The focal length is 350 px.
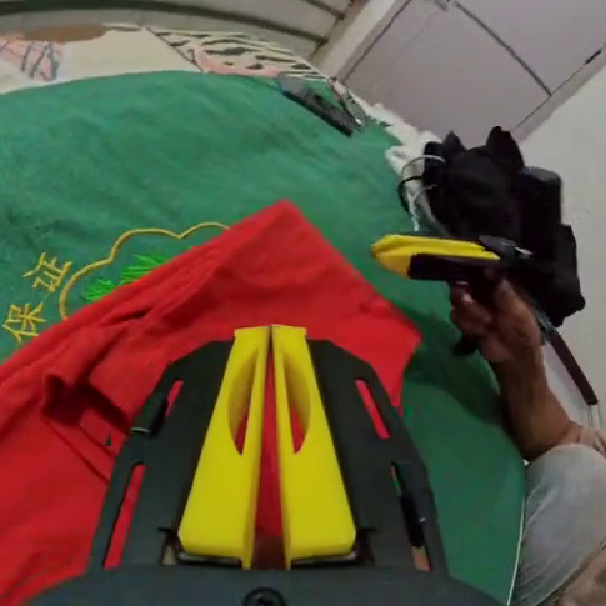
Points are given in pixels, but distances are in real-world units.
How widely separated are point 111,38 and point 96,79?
0.657ft

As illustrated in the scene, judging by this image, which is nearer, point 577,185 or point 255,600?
point 255,600

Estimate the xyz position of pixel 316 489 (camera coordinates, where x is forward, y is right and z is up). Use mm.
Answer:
(69, 3, -39)

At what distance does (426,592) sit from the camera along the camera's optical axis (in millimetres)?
44

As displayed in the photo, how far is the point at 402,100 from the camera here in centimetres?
205.3

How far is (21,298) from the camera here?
0.182 metres

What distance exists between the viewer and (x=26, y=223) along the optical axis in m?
0.203

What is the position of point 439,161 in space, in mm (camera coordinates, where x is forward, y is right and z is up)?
(617, 258, 268)

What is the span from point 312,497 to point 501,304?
12.29 inches

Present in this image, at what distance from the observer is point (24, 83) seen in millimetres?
275

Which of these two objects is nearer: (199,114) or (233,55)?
(199,114)

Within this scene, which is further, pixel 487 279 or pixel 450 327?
pixel 450 327

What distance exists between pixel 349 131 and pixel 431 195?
8.11 inches

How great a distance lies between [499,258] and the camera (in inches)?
11.44

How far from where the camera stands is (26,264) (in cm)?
19.3

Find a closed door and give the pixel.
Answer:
[509,26]

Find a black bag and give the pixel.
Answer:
[497,201]

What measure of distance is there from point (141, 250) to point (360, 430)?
0.234 metres

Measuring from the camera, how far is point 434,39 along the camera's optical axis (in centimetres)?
176.5
